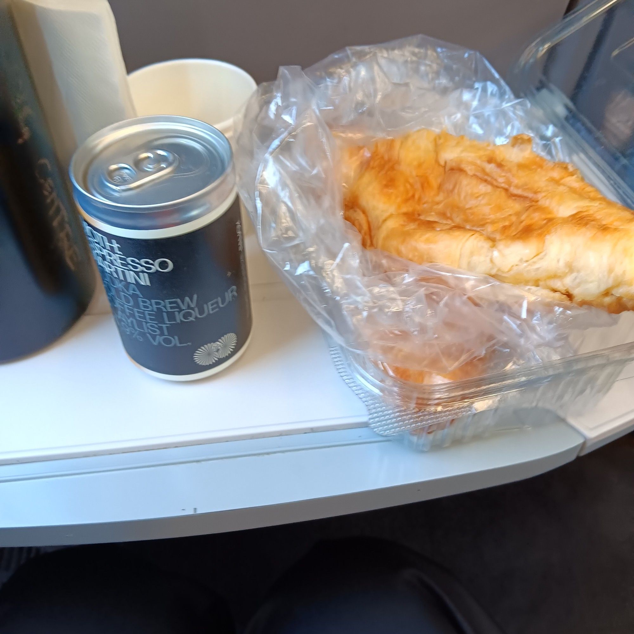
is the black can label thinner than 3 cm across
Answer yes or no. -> no
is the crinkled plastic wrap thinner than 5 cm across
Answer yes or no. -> no
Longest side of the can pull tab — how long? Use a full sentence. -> Lengthwise, the can pull tab comes in at around 2.5 cm.
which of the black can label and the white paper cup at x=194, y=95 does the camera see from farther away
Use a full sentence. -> As for the black can label and the white paper cup at x=194, y=95, the farther away is the white paper cup.
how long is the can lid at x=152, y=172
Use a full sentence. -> From one end to the other, the can lid at x=152, y=172 is roughly 5.2 cm.
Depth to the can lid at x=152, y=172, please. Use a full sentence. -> The can lid at x=152, y=172 is at a depth of 27.1 cm.
